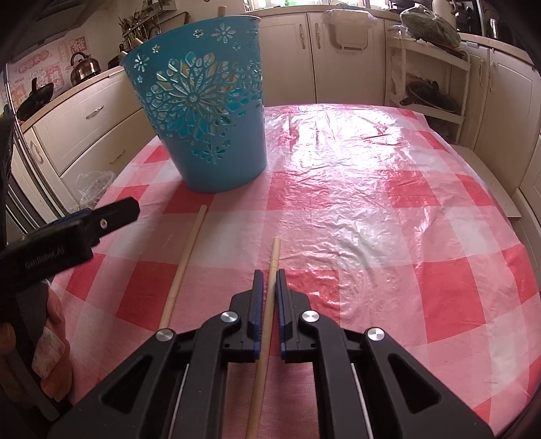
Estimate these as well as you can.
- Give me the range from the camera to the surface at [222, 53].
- I'd say 10.8cm.
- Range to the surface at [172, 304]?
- I'd say 12.9cm.
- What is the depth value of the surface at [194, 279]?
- 14.1cm.
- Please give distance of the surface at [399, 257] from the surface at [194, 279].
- About 14.8cm, straight-line.
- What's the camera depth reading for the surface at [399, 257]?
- It's roughly 12.6cm from the lens.
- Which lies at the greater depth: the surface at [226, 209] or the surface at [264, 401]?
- Farther: the surface at [226, 209]
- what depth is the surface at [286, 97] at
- Looks like 97.2cm.
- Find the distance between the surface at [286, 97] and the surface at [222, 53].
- Straight line: 104.3cm.
